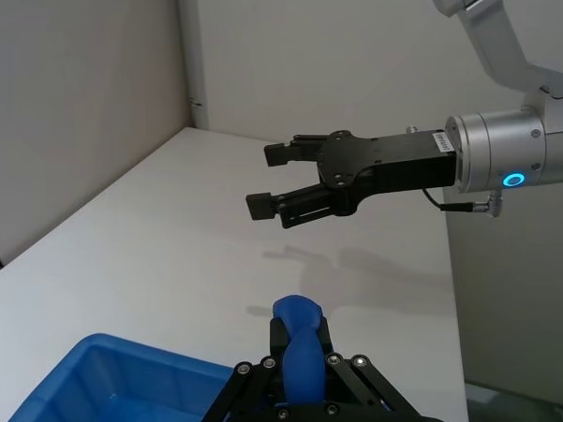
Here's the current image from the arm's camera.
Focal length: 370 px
Pixel (x=338, y=114) lies at roughly 63.5 centimetres from the camera.
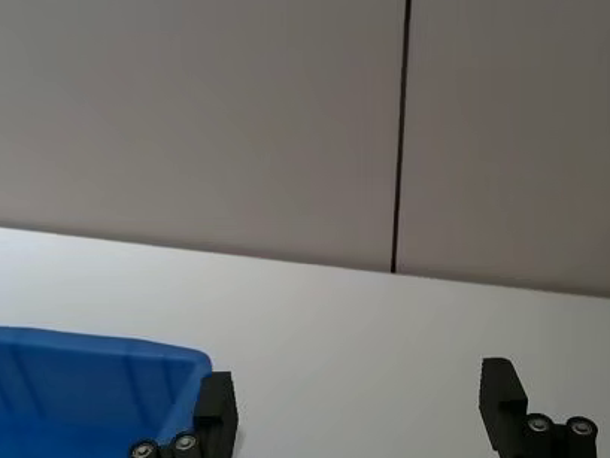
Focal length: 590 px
Pixel (x=227, y=358) lies at roughly 44.3 centimetres from the camera.
